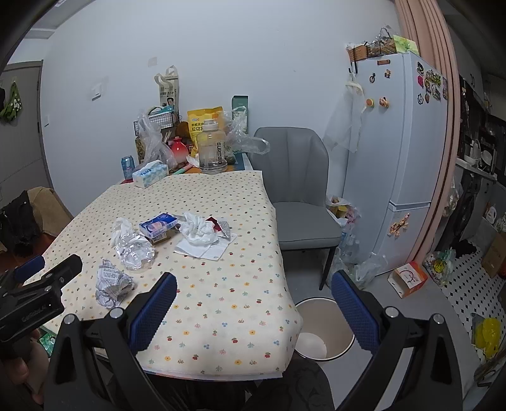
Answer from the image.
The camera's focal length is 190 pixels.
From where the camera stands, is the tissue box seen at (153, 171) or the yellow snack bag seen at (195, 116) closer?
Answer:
The tissue box is closer.
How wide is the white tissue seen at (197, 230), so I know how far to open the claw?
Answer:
About 5.9 cm.
